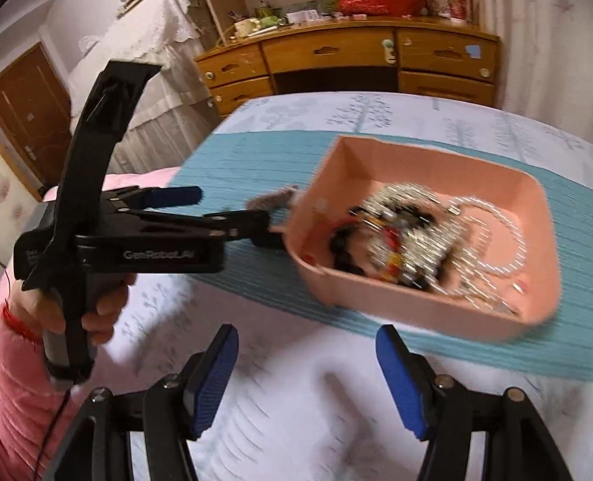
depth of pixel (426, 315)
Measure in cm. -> 12.9 centimeters
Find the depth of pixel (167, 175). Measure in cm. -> 61.7 centimeters
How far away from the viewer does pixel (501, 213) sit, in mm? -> 173 millimeters
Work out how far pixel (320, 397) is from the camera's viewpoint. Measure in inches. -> 5.4 inches
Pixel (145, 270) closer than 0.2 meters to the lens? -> yes
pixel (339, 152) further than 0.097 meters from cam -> yes
